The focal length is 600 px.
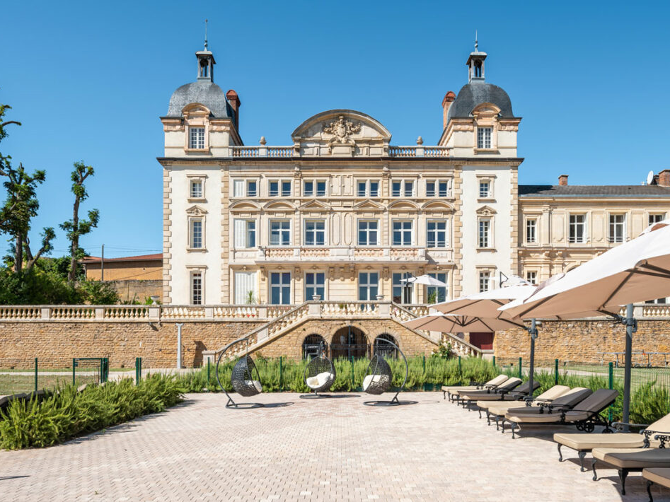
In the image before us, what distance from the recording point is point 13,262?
40.3m

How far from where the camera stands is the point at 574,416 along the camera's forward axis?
10256 millimetres

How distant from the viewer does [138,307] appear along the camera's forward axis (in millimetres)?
28768

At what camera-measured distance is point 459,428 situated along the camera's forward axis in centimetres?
1175

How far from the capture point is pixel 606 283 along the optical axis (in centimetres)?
702

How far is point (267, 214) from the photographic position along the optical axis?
34822 millimetres

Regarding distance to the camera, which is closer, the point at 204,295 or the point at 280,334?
the point at 280,334

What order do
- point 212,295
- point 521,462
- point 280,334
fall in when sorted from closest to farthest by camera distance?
1. point 521,462
2. point 280,334
3. point 212,295

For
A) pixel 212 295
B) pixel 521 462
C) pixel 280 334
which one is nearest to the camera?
pixel 521 462

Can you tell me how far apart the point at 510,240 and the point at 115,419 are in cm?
2678

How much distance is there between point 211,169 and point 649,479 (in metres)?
31.3

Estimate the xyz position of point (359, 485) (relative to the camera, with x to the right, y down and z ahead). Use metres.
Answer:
(0.31, 2.97, 7.60)

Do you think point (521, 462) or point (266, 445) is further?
point (266, 445)

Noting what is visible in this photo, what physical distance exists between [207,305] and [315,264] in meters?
7.31

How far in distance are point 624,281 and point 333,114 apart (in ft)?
94.9

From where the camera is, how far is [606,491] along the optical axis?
281 inches

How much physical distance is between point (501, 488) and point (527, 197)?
29848 mm

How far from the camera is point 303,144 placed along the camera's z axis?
35.0m

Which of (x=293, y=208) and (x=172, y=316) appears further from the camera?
(x=293, y=208)

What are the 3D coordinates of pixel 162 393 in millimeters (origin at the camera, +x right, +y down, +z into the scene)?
(-4317, 3564, 15052)

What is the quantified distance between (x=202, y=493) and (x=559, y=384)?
31.8ft

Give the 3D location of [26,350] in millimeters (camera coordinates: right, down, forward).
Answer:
(-14433, 4649, 28225)

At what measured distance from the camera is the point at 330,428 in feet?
39.2
